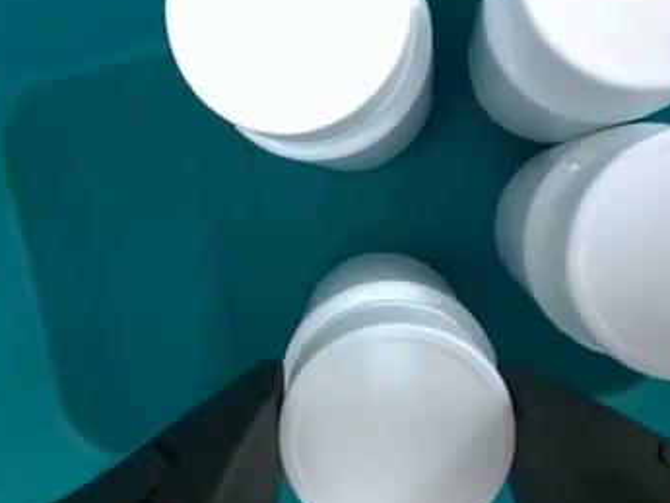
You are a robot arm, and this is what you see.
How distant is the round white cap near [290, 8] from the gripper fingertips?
Around 6.5 cm to the round white cap near [290, 8].

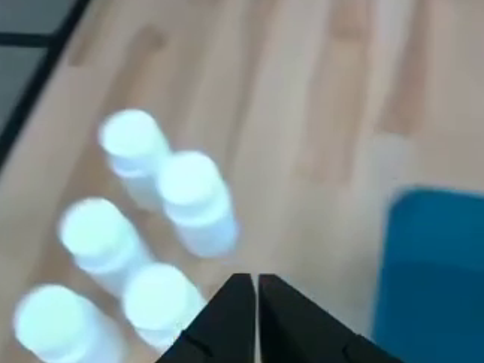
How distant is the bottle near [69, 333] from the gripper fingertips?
Around 17.2 cm to the bottle near [69, 333].

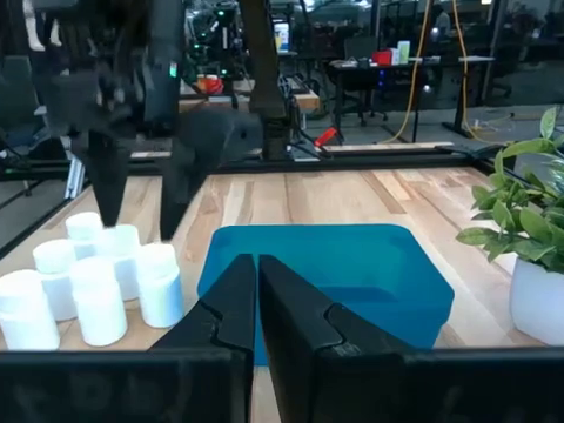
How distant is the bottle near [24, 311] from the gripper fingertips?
Around 27.0 cm to the bottle near [24, 311].

